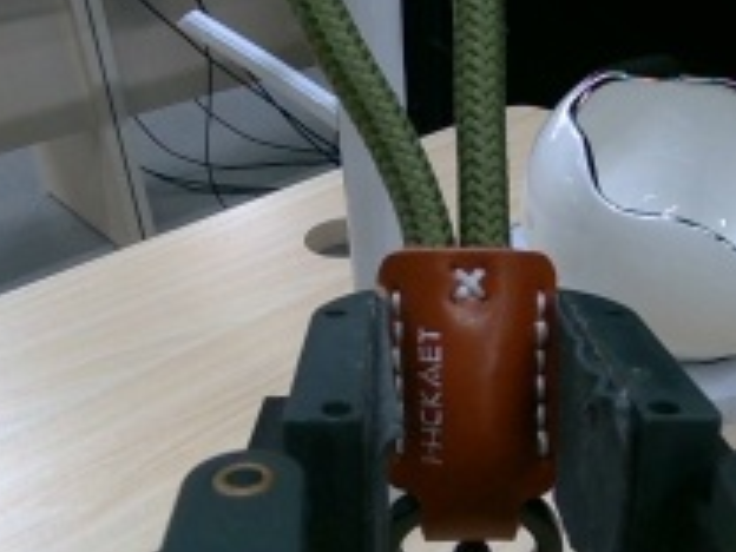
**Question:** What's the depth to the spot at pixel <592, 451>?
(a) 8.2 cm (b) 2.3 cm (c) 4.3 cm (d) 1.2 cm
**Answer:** a

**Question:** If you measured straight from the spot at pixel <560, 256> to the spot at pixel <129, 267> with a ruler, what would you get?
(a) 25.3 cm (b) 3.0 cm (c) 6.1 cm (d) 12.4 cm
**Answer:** a

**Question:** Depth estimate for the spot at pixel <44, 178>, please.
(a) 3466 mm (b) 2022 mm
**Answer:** b

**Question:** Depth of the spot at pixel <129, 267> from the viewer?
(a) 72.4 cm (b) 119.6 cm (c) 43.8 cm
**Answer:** c

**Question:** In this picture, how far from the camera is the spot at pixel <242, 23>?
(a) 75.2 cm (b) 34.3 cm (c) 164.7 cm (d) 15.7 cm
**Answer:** c

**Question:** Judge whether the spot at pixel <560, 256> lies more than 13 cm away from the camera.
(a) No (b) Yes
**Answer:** b

